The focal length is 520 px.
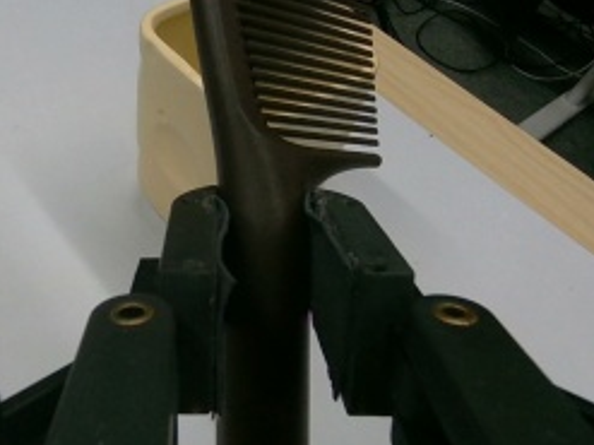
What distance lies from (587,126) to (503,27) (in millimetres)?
385

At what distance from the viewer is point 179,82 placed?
195 millimetres

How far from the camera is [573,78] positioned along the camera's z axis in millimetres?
1716

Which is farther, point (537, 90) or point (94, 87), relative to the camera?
point (537, 90)

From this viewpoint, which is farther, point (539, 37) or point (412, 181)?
point (539, 37)

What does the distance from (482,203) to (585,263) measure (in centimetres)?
6.6

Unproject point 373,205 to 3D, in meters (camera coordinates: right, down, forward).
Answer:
(0.045, -0.010, 0.323)

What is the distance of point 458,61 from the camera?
167.7 centimetres

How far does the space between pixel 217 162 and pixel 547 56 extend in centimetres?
191.7

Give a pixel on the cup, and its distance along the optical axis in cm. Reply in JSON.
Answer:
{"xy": [176, 104], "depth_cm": 20.4}

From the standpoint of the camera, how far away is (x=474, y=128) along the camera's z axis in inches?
16.77

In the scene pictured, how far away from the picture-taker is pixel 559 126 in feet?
5.074

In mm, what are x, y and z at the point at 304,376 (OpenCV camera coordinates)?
(1, 28, 99)

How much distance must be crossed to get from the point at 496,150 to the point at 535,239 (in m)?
0.102

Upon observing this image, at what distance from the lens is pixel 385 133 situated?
1.196 feet

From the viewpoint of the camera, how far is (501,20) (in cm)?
169.2

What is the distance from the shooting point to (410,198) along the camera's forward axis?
334 mm

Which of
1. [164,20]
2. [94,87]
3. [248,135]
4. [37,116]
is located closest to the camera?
[248,135]
